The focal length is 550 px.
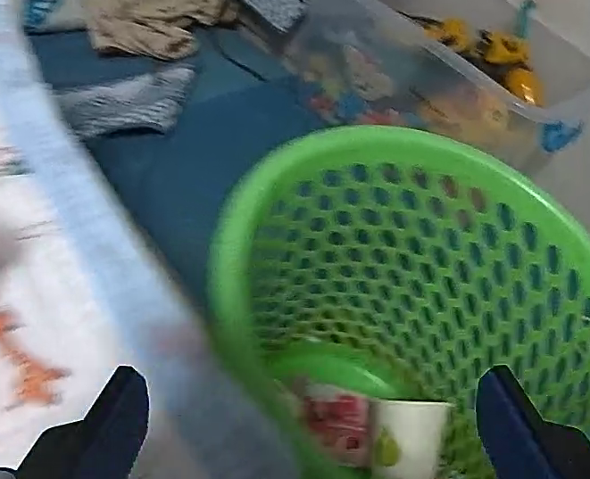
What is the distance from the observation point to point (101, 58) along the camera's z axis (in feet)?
2.803

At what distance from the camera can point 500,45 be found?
751mm

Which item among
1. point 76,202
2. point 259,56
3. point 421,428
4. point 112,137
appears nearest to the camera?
point 76,202

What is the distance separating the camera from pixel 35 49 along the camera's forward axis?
0.837 meters

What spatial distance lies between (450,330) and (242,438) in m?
0.278

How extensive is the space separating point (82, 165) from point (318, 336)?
0.914ft

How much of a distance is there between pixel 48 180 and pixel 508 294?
324mm

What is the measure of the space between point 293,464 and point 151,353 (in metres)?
0.074

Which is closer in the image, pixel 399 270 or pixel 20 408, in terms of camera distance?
pixel 20 408

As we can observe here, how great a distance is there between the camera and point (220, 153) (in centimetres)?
76.8

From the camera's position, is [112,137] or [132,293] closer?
[132,293]

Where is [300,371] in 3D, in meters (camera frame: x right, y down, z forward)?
(0.005, 0.118, 0.485)

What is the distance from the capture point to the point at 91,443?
82 mm

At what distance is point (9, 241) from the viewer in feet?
0.780

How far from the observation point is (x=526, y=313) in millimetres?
382

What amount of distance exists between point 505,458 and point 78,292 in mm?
194

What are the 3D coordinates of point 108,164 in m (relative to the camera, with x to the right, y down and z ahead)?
(-0.249, -0.099, 0.700)

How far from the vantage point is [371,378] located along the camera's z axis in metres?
0.506

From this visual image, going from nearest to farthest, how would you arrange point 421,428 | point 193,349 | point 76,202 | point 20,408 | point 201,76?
point 20,408 < point 193,349 < point 76,202 < point 421,428 < point 201,76

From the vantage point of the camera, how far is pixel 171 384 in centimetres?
21.4

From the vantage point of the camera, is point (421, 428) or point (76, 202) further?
point (421, 428)

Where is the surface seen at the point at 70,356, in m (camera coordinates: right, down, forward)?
(-0.092, 0.048, 0.210)

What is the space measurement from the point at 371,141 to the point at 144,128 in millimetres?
509
